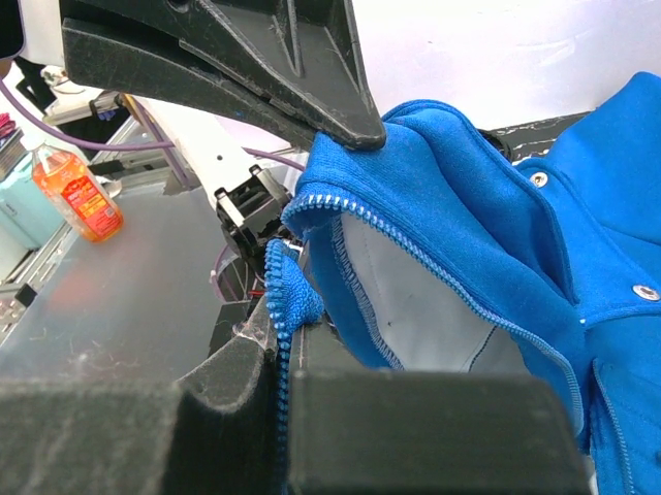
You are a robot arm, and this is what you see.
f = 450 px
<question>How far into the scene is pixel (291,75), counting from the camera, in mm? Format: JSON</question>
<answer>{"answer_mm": 144}</answer>
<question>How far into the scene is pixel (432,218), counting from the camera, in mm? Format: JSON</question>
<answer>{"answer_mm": 142}</answer>
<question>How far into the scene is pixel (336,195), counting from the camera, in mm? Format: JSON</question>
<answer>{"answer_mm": 123}</answer>
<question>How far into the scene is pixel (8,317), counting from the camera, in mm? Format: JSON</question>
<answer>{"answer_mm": 699}</answer>
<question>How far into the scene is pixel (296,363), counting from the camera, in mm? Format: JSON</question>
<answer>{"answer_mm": 87}</answer>
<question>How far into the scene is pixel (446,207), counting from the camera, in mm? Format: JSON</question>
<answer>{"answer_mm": 152}</answer>
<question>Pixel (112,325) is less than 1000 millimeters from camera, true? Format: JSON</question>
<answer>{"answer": true}</answer>
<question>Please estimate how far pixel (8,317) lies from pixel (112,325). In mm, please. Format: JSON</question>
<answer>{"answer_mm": 230}</answer>
